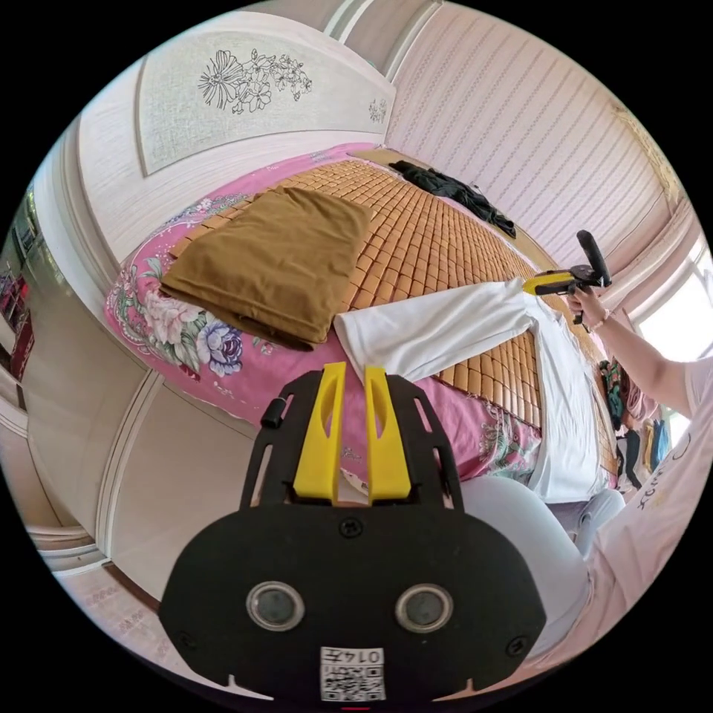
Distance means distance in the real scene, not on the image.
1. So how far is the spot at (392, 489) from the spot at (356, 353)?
24.5 centimeters
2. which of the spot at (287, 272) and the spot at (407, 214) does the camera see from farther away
The spot at (407, 214) sits farther back.
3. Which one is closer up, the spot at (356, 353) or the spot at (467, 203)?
The spot at (356, 353) is closer.
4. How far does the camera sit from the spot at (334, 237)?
Close to 37.5 centimeters.
